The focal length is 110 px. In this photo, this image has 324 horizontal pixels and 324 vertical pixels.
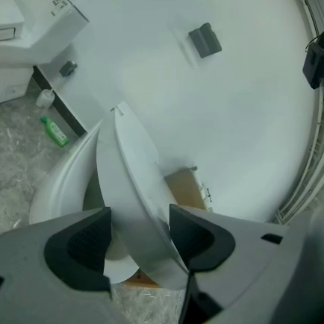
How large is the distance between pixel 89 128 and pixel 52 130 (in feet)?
0.89

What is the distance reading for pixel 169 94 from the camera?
0.63m

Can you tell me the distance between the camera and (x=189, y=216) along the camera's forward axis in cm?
7.5

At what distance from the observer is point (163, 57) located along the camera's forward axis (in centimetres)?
49.2

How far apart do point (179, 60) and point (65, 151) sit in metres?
0.91

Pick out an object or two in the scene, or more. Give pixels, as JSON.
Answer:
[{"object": "white wall", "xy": [246, 109]}, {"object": "bowl", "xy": [57, 183]}]

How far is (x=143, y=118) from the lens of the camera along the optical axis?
71.0 cm

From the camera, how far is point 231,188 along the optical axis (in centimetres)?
129.9

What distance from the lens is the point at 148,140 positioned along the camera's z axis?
2.170 ft

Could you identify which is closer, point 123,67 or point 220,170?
point 123,67

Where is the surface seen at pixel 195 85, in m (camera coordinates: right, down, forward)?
(0.223, -0.463, 0.613)

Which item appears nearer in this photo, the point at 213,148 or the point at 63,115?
the point at 63,115

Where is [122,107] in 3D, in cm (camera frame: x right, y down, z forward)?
(-16.6, -23.9, 43.9)

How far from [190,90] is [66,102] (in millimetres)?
850

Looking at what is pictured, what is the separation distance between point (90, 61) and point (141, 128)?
530 mm

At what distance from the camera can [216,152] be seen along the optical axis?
37.15 inches

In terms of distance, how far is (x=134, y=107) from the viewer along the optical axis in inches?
25.79

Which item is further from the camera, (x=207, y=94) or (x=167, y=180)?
(x=167, y=180)
